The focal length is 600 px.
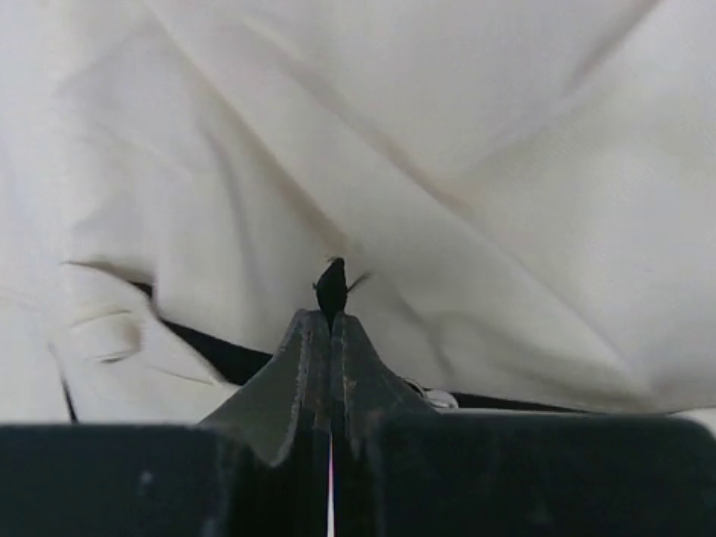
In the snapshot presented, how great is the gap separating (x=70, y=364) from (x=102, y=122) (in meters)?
0.09

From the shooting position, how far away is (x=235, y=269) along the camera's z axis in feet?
0.63

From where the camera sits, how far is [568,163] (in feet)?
0.56

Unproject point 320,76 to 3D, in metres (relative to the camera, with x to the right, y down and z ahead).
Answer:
(-0.011, -0.056, 0.174)

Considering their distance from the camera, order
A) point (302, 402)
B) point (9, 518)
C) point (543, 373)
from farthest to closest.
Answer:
point (543, 373) > point (302, 402) > point (9, 518)

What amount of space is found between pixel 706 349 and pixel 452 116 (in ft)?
0.33

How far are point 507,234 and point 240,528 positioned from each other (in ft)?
0.49

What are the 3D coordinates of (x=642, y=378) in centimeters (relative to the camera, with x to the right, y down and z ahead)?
(8.5, 3.3, 18.0)

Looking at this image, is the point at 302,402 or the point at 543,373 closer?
the point at 302,402

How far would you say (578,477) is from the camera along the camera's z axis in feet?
0.11

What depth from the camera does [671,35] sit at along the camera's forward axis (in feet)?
0.52

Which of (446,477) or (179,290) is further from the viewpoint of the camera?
(179,290)

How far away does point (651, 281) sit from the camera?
0.17 meters

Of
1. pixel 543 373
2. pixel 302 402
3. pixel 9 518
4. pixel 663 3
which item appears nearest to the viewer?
pixel 9 518

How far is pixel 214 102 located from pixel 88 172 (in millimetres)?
49

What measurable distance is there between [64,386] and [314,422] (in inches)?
6.92

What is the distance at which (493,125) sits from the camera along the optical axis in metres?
0.17

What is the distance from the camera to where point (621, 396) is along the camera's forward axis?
182 mm

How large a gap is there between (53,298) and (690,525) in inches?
8.47

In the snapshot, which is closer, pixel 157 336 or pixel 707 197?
pixel 707 197

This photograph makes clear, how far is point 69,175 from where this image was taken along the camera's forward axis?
19.2cm

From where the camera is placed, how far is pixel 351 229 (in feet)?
0.60

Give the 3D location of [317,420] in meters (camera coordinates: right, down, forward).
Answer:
(-0.006, 0.022, 0.085)
